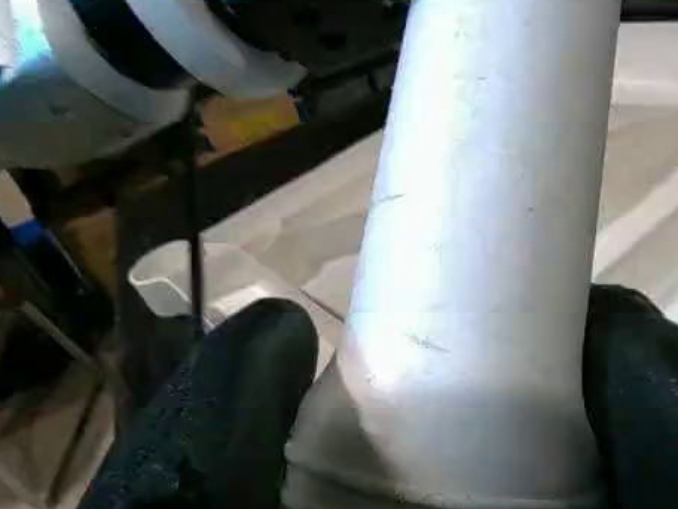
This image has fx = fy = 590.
how far the leg at (491,206) from pixel (399,442) -> Pixel (399,442) lies at a distance from the leg at (491,206) of about 3.6 cm.
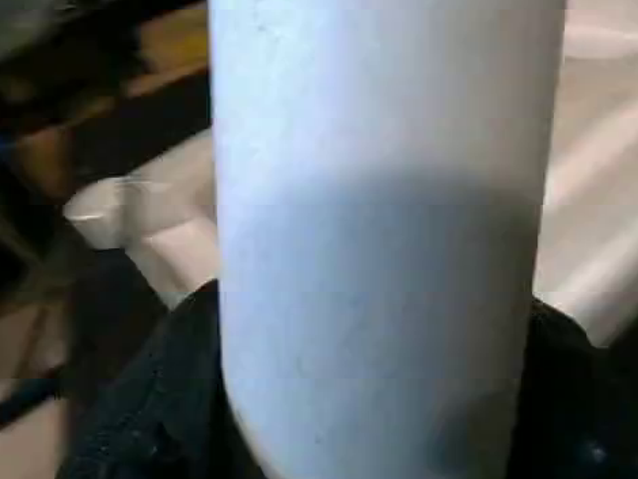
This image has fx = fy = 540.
how far pixel (390,475) from pixel (383,387) -> Pixel (383,387) lies at a distance from pixel (390,475) of about 1.3 cm.
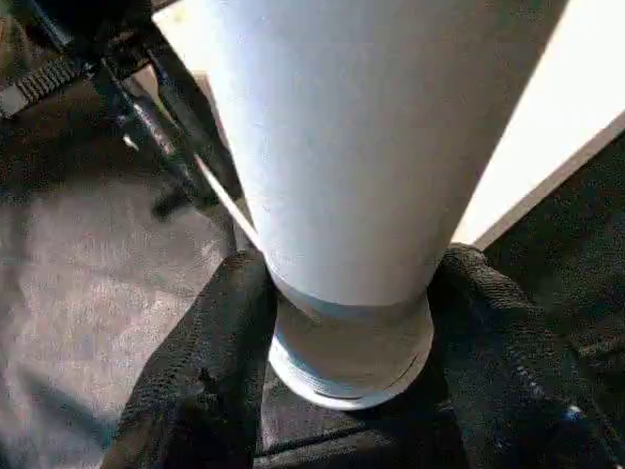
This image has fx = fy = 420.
how far pixel (378,62) from pixel (341,63) -> Pixel (341,63) lies at a distance from pixel (378,62) of about 0.4 cm.
